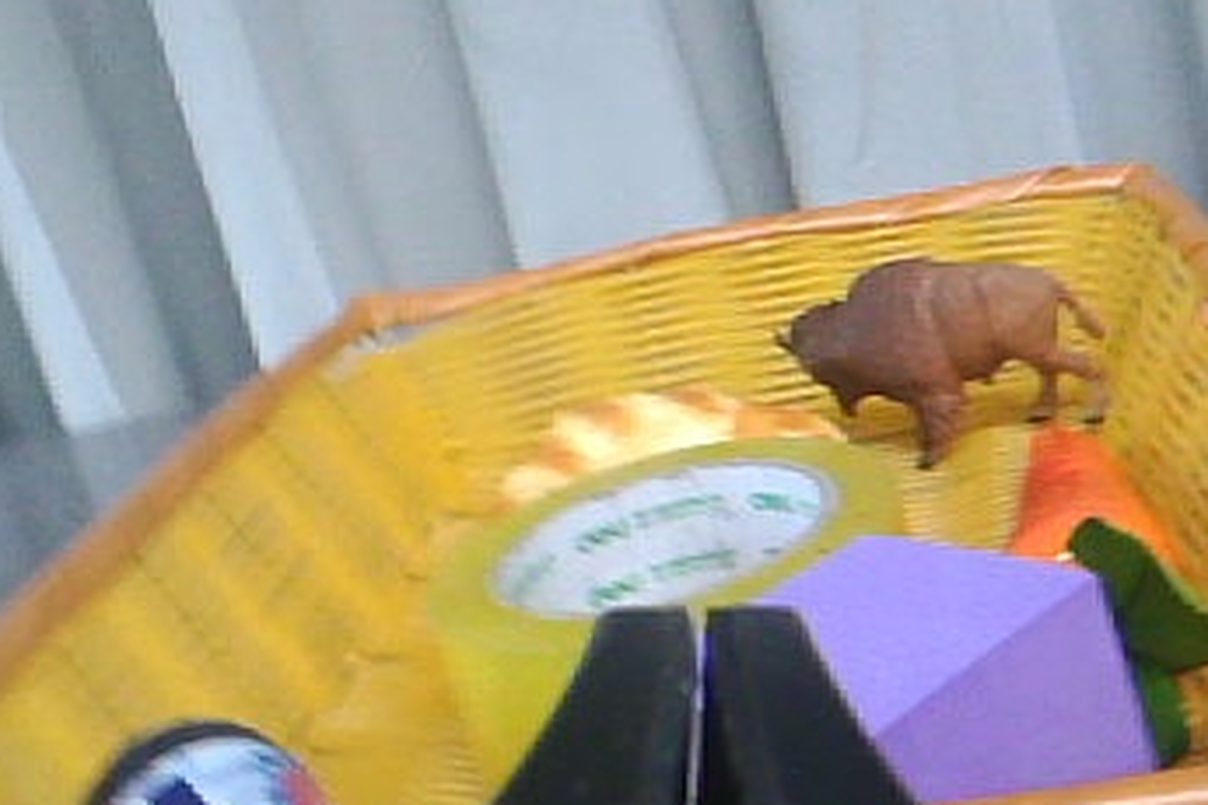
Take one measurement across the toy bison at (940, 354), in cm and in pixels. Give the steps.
Real span ≈ 8.0 cm
Edges: (831, 389), (1088, 307)
Span in the image = √((1088 − 831)² + (389 − 307)²) = 270 px
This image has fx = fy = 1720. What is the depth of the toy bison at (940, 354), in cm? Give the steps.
Distance from the camera = focal length × real span / span in the image = 1720 × 8.0 / 270 = 51.0 cm
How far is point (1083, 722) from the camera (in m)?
0.28
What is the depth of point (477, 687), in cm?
36.3
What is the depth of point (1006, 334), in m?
0.50
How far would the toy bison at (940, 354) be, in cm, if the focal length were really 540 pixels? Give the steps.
Distance from the camera = focal length × real span / span in the image = 540 × 8.0 / 270 = 16.0 cm
